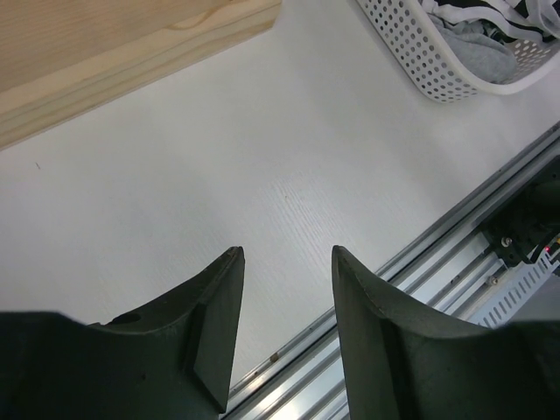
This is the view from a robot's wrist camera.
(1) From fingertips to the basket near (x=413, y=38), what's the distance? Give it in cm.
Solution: 35.3 cm.
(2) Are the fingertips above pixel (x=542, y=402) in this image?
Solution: Yes.
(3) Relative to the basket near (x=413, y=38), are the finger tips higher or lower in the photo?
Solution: Lower.
